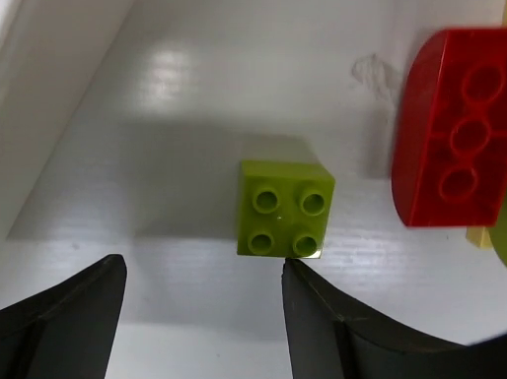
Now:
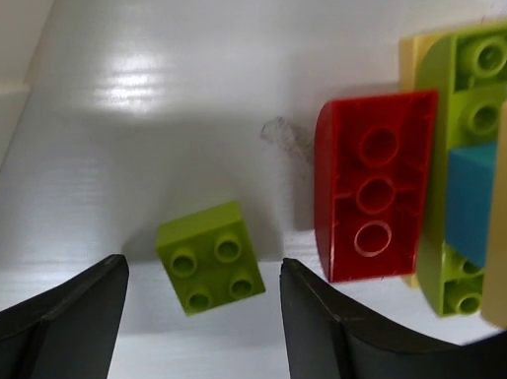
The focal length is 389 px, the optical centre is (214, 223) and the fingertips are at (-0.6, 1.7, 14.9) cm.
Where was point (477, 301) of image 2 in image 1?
out of view
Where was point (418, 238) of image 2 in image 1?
[505, 187]
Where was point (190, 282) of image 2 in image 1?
[263, 221]
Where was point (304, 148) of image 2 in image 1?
[392, 88]
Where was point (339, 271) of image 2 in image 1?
[419, 216]
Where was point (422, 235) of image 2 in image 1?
out of view
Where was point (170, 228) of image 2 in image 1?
[256, 165]
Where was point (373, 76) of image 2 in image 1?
[477, 16]
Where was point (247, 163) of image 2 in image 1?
[331, 101]
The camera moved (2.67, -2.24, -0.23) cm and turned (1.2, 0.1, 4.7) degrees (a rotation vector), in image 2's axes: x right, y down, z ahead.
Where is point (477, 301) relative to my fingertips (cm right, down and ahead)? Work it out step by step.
Same point in image 1: out of view, so can't triangulate
Depth ≈ 13.4 cm
Right of the camera ≈ 9.2 cm
Down from the camera ≈ 2.8 cm
From the fingertips = (right, down, depth) - fingertips = (9.2, 2.8, 13.4) - (-0.6, 1.7, 14.9) = (9.8, 1.1, -1.5) cm
Between the fingers? no
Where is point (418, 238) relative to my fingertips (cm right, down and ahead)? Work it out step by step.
Same point in image 1: (505, 187)
Lens distortion: small
With the camera's turn undone = (505, 187) rotated by (-1.2, -0.1, -4.7) degrees = (500, 172)
Parallax in x = 500 - 418 = 82 px
Pixels from centre = 500 - 214 = 286 px
Depth = (focal length * move right - pixels from centre * move ahead) / parallax = (389 * 2.67 - 286 * (-0.23)) / 82 = (1038.63 - (-65.78)) / 82 = 1104.41 / 82 = 13.5 cm
Right of the camera = (x - centre x) * depth / focal length = (418 - 214) * 13.5 / 389 = 7.1 cm
Down from the camera = (y - centre y) * depth / focal length = (238 - 223) * 13.5 / 389 = 0.5 cm
From the fingertips = (right, down, depth) - fingertips = (7.1, 0.5, 13.5) - (-0.6, 1.7, 14.9) = (7.7, -1.2, -1.4) cm
Between the fingers? no
